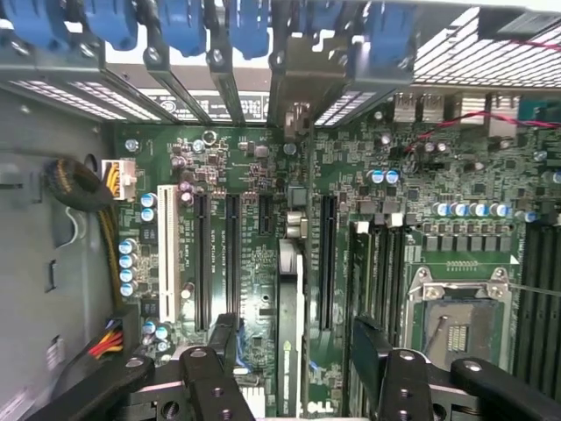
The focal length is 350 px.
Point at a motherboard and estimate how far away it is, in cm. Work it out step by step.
Pixel: (408, 228)
Edges: (121, 273), (544, 256)
Size in the image = sqrt((544 - 121)**2 + (273 - 256)**2) = 423 px
True size ~ 28.4 cm
Depth = focal length * true size / size in the image = 350 * 28.4 / 423 = 23.5 cm
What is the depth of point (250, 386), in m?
0.234
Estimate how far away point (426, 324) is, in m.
0.238
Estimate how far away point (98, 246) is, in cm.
21.0
